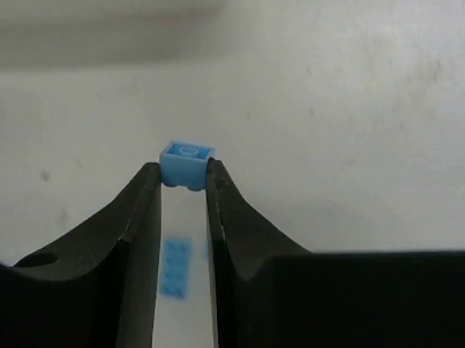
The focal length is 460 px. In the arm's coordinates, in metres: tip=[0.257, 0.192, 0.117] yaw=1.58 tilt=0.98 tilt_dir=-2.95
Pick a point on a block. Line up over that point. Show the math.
Block: at (177, 249)
Going straight down, the gripper lands at: (184, 172)
Offset right in the image ≈ -0.037 m
Offset up in the image ≈ -0.047 m
Image right, in the arm's axes = (cos(yaw), sin(yaw)) = (cos(1.58), sin(1.58)) = (-0.009, 1.000)
Image up, in the arm's axes = (-sin(yaw), cos(yaw)) = (-1.000, -0.009)
Move = offset right × image right + offset up × image up = -0.037 × (-0.009, 1.000) + (-0.047) × (-1.000, -0.009) = (0.047, -0.037) m
New position = tip + move = (0.257, 0.192) + (0.047, -0.037) = (0.304, 0.155) m
Length of the move = √(0.047² + (-0.037)²) = 0.060 m
Lined up before moving (within 0.02 m)? 0.060 ≥ 0.02, so no
